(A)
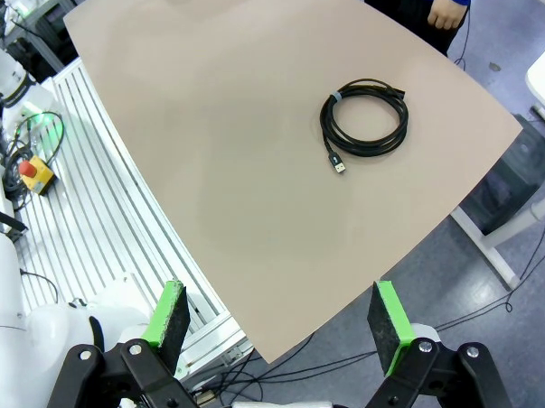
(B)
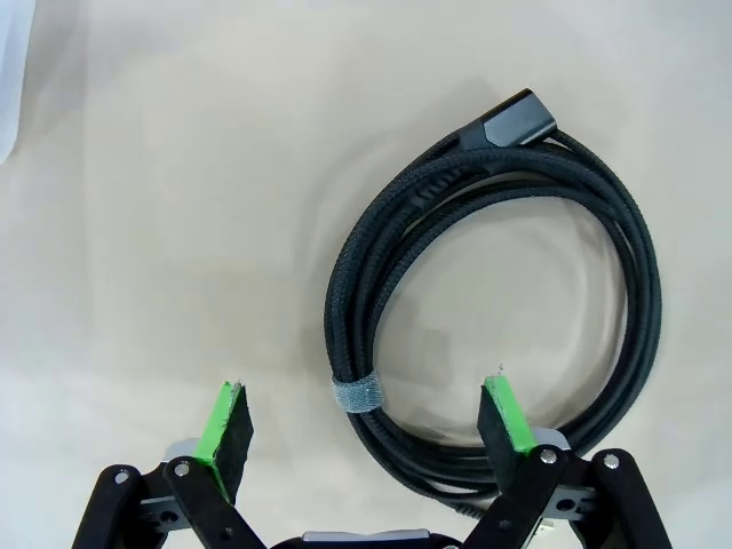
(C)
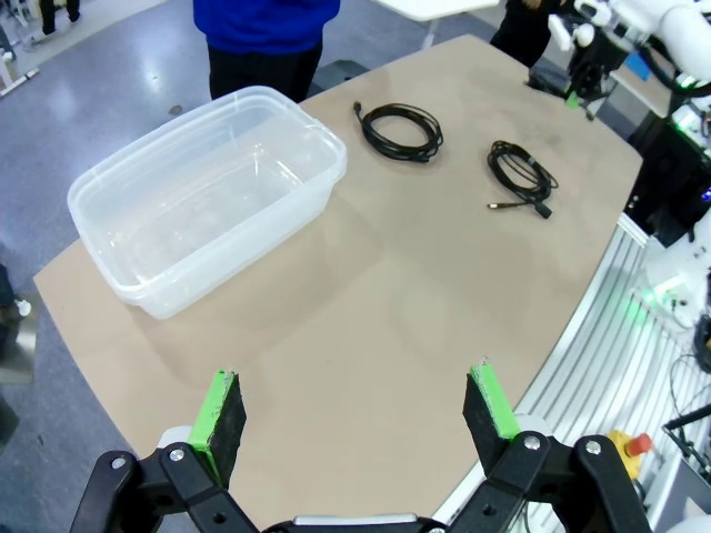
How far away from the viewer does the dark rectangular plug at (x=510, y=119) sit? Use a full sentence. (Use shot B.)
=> The dark rectangular plug at (x=510, y=119) sits 12.6 cm from the camera.
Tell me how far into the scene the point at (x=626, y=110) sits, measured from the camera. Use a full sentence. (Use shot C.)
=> Relative to the camera, the point at (x=626, y=110) sits at a depth of 280.2 cm.
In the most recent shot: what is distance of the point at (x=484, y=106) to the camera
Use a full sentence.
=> From where the picture was taken, the point at (x=484, y=106) is about 79.2 cm away.
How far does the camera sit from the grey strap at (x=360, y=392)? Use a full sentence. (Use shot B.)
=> The grey strap at (x=360, y=392) appears at a camera distance of 14.6 cm.
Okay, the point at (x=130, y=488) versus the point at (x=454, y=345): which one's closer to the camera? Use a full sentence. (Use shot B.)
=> Of the point at (x=130, y=488) and the point at (x=454, y=345), the lower depth value goes to the point at (x=130, y=488).
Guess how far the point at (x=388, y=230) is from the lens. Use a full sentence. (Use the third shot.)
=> Looking through the camera, the point at (x=388, y=230) is about 58.4 cm away.
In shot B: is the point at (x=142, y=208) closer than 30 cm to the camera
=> Yes
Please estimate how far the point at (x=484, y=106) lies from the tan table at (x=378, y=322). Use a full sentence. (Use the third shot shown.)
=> A straight line from the point at (x=484, y=106) to the tan table at (x=378, y=322) would be 57.1 cm long.
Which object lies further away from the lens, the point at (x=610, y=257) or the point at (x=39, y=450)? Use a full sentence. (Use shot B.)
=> Out of the point at (x=610, y=257) and the point at (x=39, y=450), the one further from the camera is the point at (x=39, y=450).
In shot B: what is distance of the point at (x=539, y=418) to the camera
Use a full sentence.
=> Seen from the camera, the point at (x=539, y=418) lies at a depth of 16.6 cm.
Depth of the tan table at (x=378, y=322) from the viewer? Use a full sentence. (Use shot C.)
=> The estimated depth of the tan table at (x=378, y=322) from the camera is 51.0 cm.
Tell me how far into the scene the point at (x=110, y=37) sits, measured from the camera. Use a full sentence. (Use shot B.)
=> The distance between the lens and the point at (x=110, y=37) is 12.8 cm.
